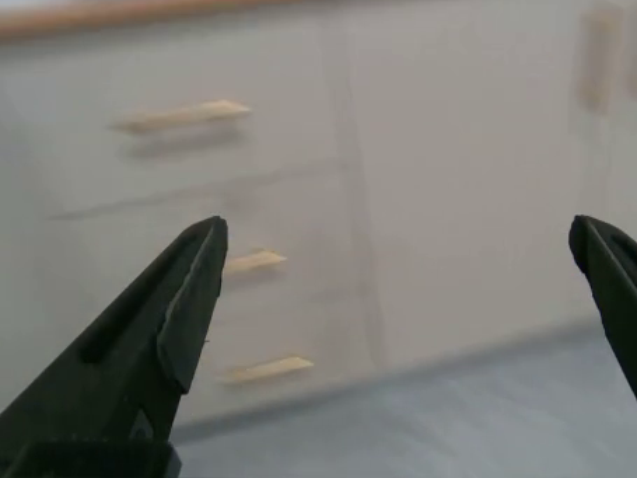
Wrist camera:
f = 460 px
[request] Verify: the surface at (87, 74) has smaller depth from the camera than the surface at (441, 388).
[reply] yes
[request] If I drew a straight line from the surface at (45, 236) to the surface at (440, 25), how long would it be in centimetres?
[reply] ~57.9 centimetres
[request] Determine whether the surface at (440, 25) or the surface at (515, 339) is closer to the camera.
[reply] The surface at (440, 25), by the look of it.
